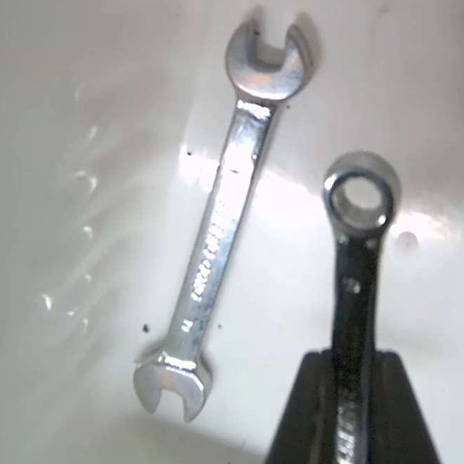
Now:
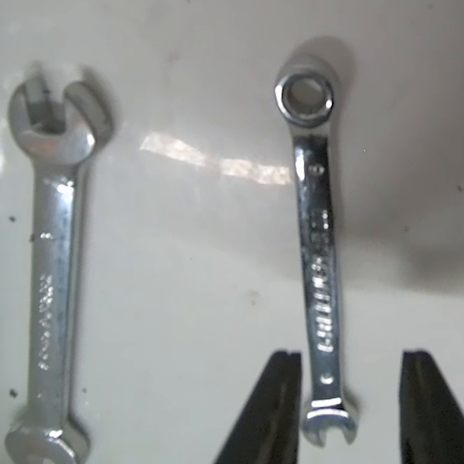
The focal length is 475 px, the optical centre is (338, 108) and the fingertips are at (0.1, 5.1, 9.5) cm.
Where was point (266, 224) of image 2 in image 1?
[434, 171]
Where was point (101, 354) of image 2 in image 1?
[245, 290]
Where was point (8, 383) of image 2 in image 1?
[146, 317]
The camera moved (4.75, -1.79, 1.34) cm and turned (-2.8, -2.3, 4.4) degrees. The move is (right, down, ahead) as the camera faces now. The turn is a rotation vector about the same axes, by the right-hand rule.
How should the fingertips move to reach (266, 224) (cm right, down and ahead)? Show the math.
Match in image 1: (434, 171)
Lens distortion: small
Corrected for the turn = (434, 171) rotated by (2.8, 2.3, -4.4) degrees = (457, 140)
Shift in x = 457 − 266 = 191 px
Pixels from centre = 457 − 338 = 119 px
Depth = (focal length × move right − pixels from centre × move ahead) / shift = (475 × 4.75 − 119 × 1.34) / 191 = (2256.25 − 159.46) / 191 = 2096.79 / 191 = 11.0 cm
Right of the camera ≈ -1.7 cm
Down from the camera ≈ 2.5 cm
Offset = (right, down, depth) − fingertips = (-1.7, 2.5, 11.0) − (0.1, 5.1, 9.5) = (-1.8, -2.6, 1.5) cm
Between the fingers? no
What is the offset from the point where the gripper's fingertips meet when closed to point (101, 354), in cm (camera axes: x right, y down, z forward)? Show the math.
Match in image 1: (245, 290)
Lens distortion: small
Corrected for the turn = (245, 290) rotated by (2.8, 2.3, -4.4) degrees = (279, 268)
Shift in x = 279 − 101 = 178 px
Pixels from centre = 279 − 338 = -59 px
Depth = (focal length × move right − pixels from centre × move ahead) / shift = (475 × 4.75 − (-59) × 1.34) / 178 = (2256.25 − (-79.06)) / 178 = 2335.31 / 178 = 13.1 cm
Right of the camera ≈ -6.5 cm
Down from the camera ≈ 6.4 cm
Offset = (right, down, depth) − fingertips = (-6.5, 6.4, 13.1) − (0.1, 5.1, 9.5) = (-6.6, 1.3, 3.6) cm
Between the fingers? no
